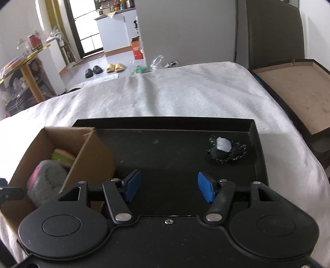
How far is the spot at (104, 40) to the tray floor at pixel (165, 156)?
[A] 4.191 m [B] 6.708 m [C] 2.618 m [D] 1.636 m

C

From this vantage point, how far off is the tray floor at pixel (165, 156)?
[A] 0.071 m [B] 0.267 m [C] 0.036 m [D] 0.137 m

B

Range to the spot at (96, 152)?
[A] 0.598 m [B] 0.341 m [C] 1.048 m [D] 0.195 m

D

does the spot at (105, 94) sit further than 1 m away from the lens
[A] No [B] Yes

A

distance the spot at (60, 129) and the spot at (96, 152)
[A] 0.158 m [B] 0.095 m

B

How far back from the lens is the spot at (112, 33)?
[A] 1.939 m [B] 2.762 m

A

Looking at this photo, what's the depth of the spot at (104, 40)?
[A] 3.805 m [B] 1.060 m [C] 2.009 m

C

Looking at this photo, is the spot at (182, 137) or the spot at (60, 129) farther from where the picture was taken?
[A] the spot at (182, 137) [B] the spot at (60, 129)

A

